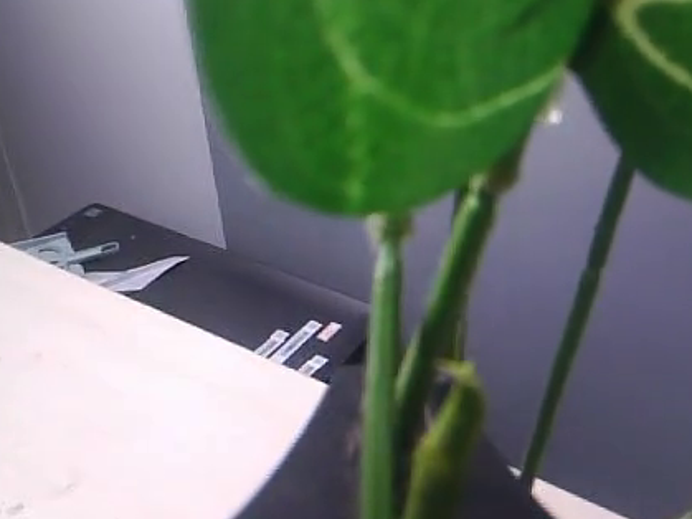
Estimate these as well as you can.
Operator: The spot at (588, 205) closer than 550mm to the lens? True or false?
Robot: False.
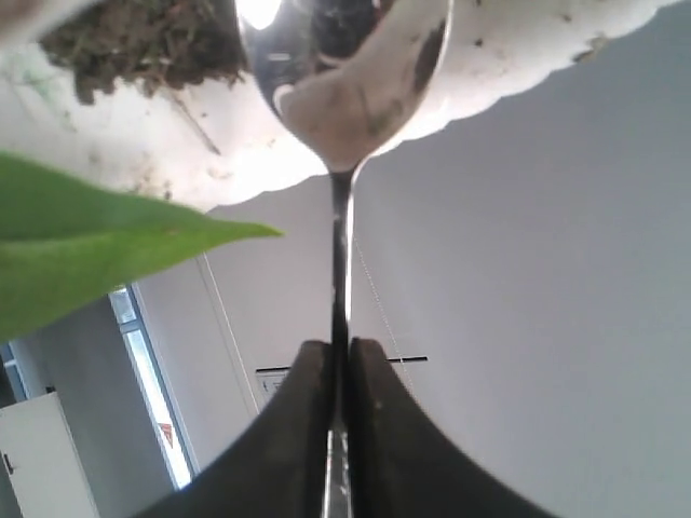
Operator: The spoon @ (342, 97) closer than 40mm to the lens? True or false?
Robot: False.
